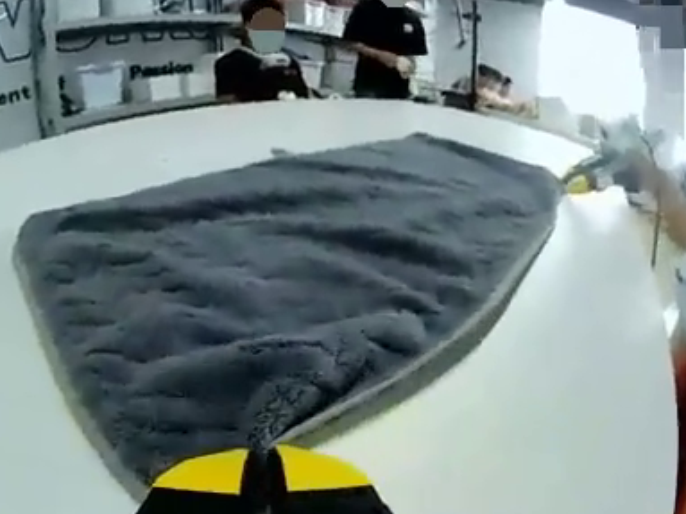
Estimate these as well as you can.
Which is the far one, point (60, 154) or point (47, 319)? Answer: Point (60, 154)
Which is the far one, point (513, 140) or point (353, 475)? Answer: Point (513, 140)
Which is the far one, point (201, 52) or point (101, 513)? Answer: Point (201, 52)
